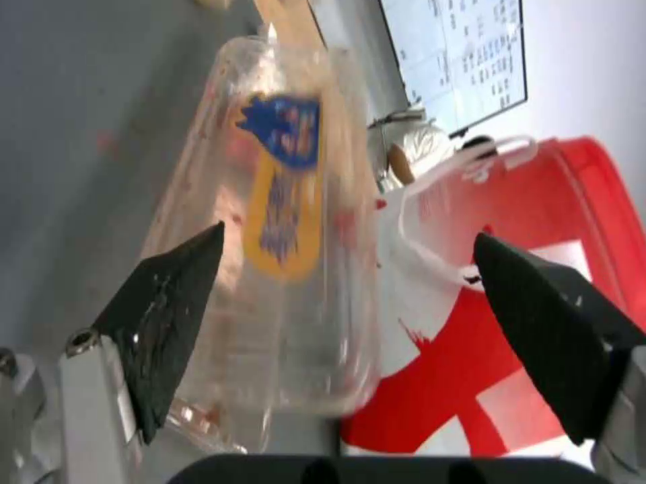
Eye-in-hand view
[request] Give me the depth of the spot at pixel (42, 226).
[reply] 136 mm.
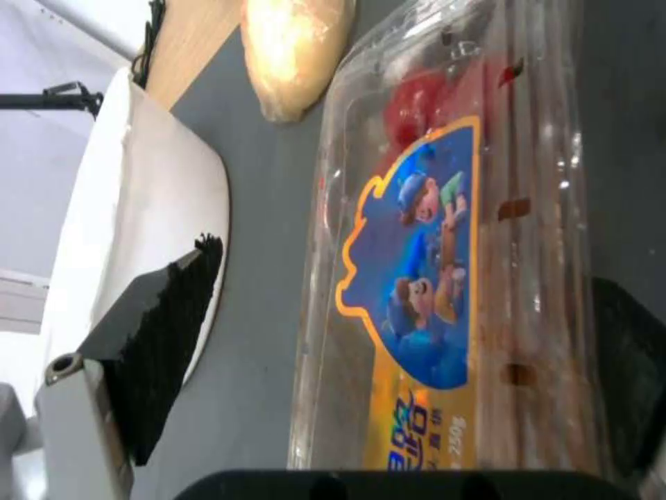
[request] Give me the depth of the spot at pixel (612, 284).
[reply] 87 mm.
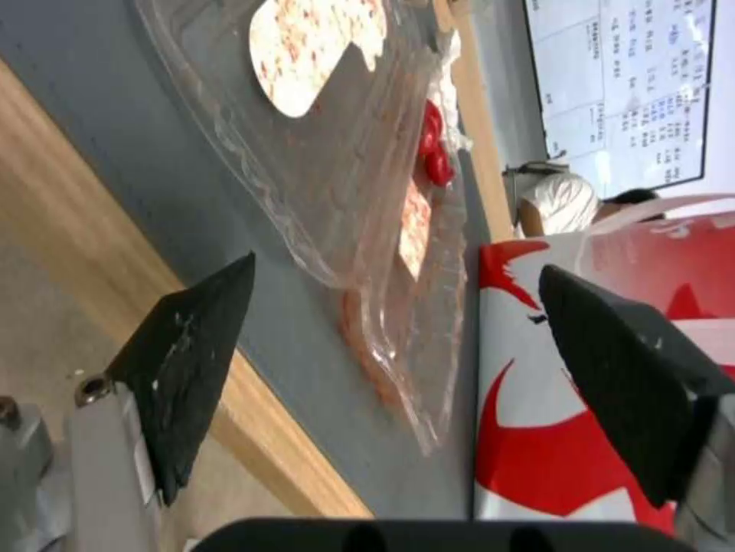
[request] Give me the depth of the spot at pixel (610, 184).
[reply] 2978 mm.
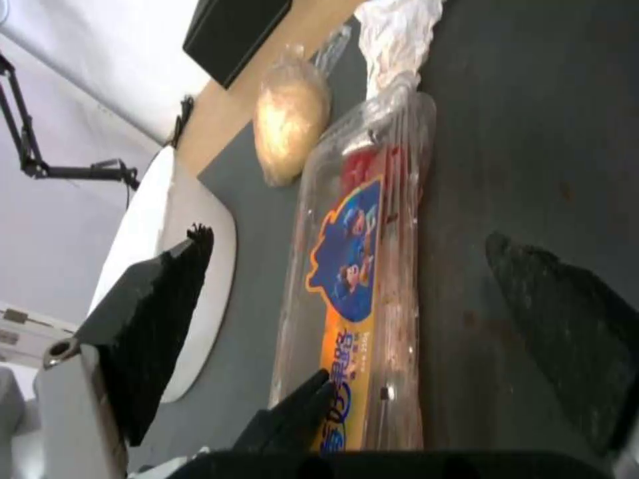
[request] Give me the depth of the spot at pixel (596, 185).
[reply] 141 mm.
